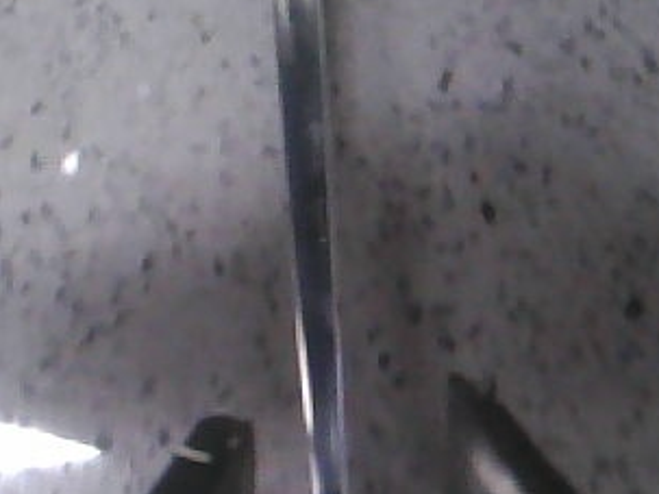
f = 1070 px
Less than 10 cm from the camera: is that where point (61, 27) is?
No.
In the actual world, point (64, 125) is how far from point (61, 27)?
1.4 cm.
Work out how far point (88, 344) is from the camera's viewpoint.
16.1 cm.
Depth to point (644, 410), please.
16.9 cm.
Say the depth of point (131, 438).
16.3 cm.
